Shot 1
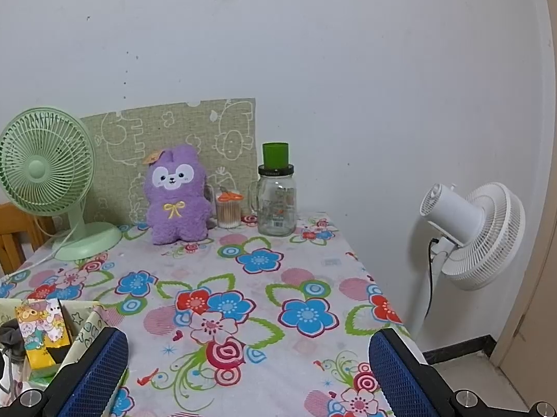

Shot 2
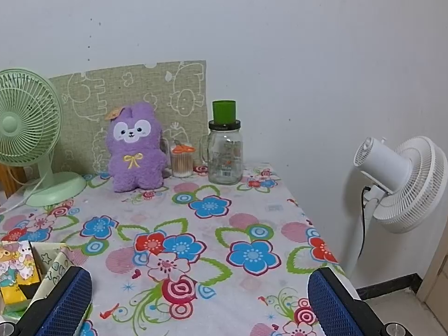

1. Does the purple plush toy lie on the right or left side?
left
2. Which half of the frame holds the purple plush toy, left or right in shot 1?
left
